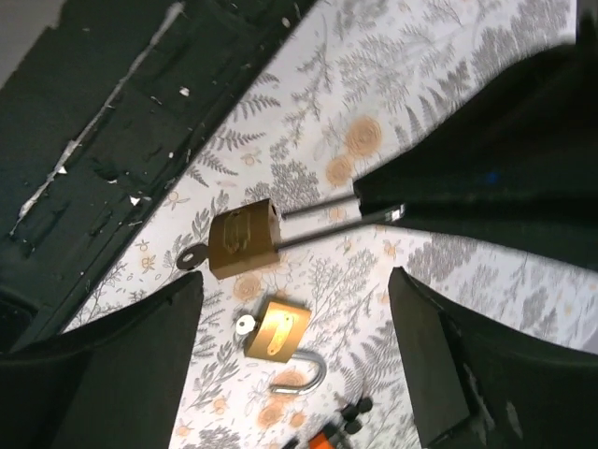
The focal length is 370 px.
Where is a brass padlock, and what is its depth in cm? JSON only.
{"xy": [275, 337], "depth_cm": 37.5}
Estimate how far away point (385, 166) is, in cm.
13.6
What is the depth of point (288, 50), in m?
0.311
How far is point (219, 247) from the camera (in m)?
0.140
